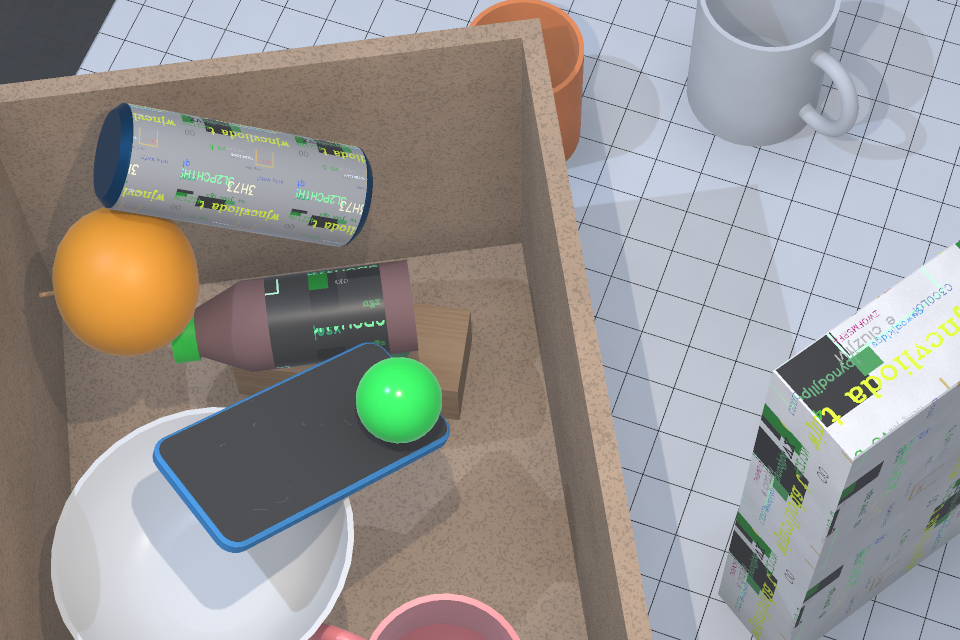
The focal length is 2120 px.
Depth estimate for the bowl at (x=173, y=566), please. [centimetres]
107.7
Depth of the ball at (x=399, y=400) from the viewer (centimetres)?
103.1
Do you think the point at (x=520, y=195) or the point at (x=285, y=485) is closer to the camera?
point at (x=285, y=485)
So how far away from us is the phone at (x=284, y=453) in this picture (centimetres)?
103.8
